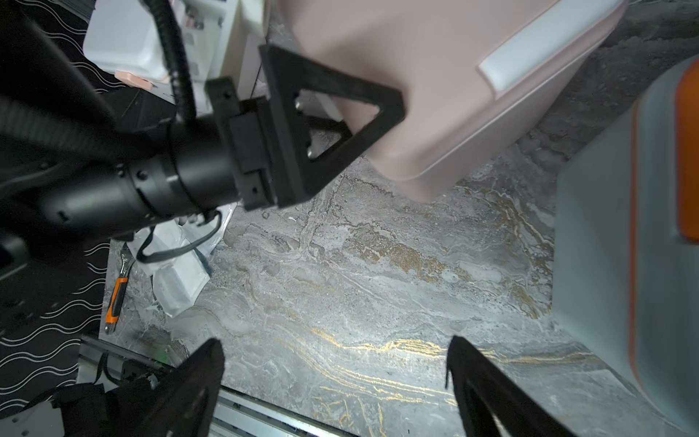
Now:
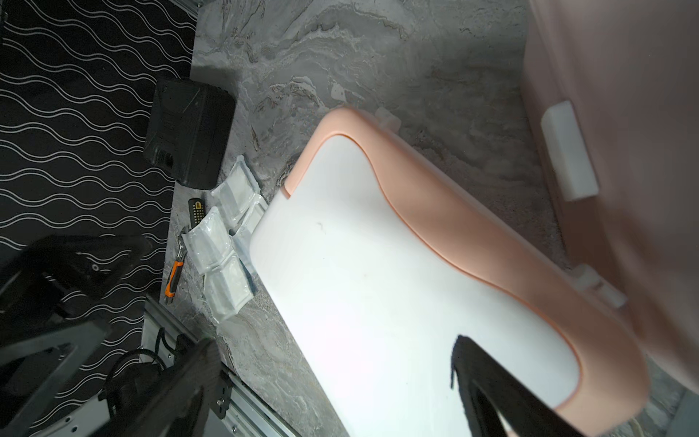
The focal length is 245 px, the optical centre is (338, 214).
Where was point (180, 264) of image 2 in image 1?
[124, 281]
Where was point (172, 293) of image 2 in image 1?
[114, 317]
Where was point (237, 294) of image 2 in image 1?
[192, 282]
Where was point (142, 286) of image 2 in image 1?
[75, 326]
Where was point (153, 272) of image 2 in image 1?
[91, 308]
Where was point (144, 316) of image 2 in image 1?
[79, 363]
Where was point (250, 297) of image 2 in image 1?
[206, 281]
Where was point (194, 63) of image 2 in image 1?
hidden
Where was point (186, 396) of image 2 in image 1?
on the gripper
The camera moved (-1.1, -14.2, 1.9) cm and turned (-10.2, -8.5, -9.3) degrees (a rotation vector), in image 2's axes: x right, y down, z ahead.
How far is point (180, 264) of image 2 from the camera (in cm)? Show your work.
Same point in image 1: (124, 281)
Lens distortion: small
Without the rotation = (124, 281) rotated by (10.2, 8.5, 9.3) degrees = (181, 203)
Parallax in y = 203 - 264 = -61 px
Pixels from centre = 203 - 214 = -11 px
Depth = (focal length * move down - pixels from centre * move ahead) / parallax = (245 * (-14.2) - (-11) * 1.9) / (-61) = (-3479 - (-20.9)) / (-61) = -3458.1 / (-61) = 56.7 cm
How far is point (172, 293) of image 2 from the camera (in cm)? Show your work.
Same point in image 1: (114, 317)
Lens distortion: small
Without the rotation = (114, 317) rotated by (10.2, 8.5, 9.3) degrees = (172, 232)
Parallax in y = 232 - 293 = -61 px
Pixels from centre = 232 - 214 = 18 px
Depth = (focal length * move down - pixels from centre * move ahead) / parallax = (245 * (-14.2) - 18 * 1.9) / (-61) = (-3479 - 34.2) / (-61) = -3513.2 / (-61) = 57.6 cm
